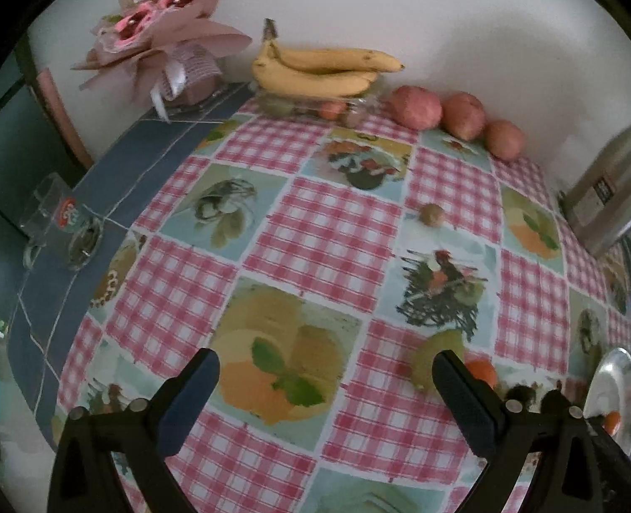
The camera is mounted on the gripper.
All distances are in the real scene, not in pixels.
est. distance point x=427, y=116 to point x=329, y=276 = 11.0 inches
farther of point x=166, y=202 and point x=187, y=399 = point x=166, y=202
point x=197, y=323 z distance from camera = 8.1 inches
